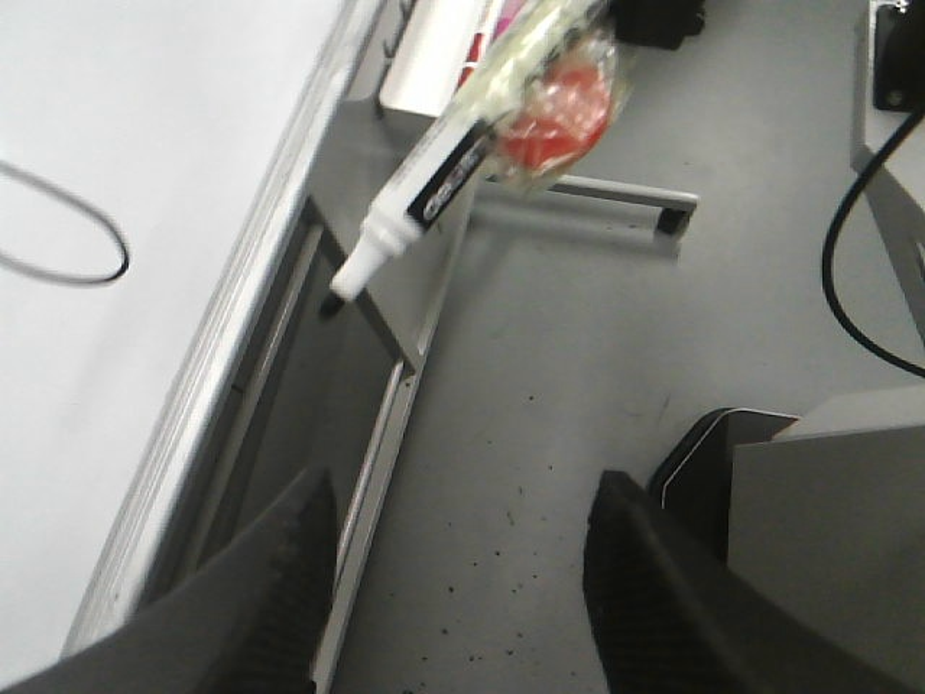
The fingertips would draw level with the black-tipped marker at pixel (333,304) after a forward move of 6.4 centimeters.
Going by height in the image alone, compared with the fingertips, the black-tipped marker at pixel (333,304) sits higher.
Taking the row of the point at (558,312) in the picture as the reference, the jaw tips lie below it.
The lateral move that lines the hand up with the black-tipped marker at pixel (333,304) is 3.0 centimeters left.
